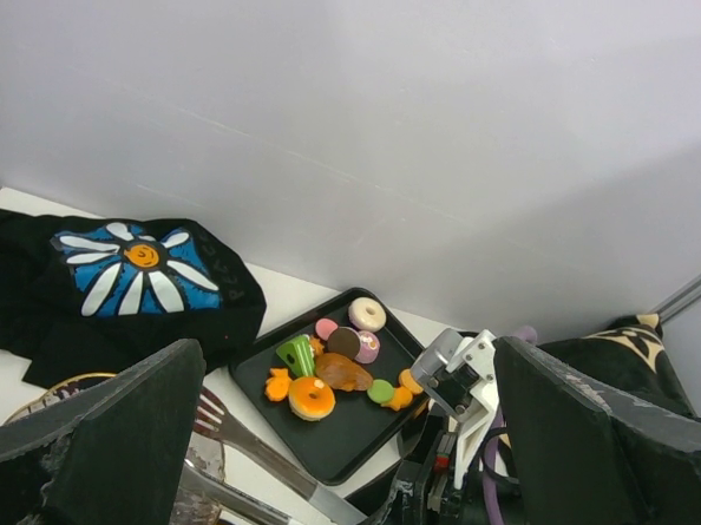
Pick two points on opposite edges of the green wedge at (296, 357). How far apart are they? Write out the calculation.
Actual size ≈ 6.1 cm
Endpoints: (290, 339), (303, 377)
Size in pixels = sqrt((303 - 290)^2 + (377 - 339)^2) = 40 px
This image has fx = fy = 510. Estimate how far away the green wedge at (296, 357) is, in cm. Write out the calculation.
Depth = focal length * actual size / size in pixels = 510 * 6.1 / 40 = 77.8 cm
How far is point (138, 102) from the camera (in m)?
0.675
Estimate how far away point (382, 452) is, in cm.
76.9
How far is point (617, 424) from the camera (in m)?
0.084
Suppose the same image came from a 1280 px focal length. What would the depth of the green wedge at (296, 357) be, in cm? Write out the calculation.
Depth = focal length * actual size / size in pixels = 1280 * 6.1 / 40 = 195.2 cm
